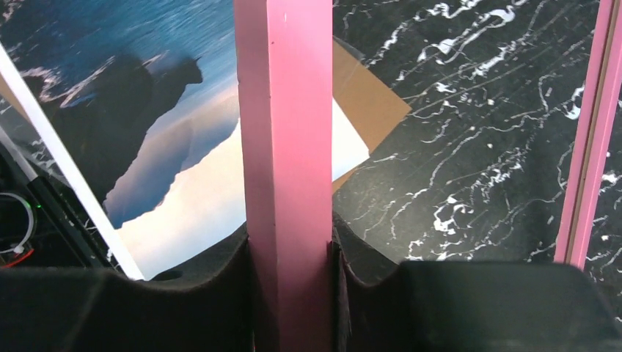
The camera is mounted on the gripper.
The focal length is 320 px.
Can you tell me whether pixel 252,229 or pixel 462,99 is closer to the camera? Answer in a sentence.
The closer one is pixel 252,229.
Which is more close to camera, pixel 244,306 or pixel 95,24? Tell me briefly.
Looks like pixel 244,306.
At what distance from the camera does pixel 207,155 appear? (in inches) Tell me briefly.
Looks like 13.9 in.
